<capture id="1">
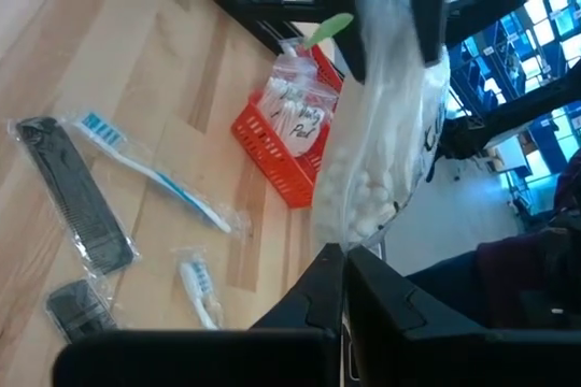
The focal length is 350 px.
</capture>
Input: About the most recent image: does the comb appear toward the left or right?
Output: Left.
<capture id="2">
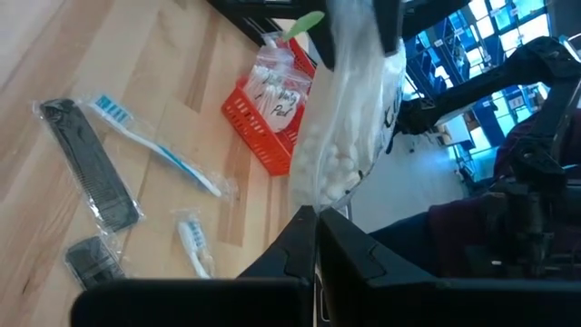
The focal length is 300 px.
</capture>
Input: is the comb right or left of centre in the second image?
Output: Left.
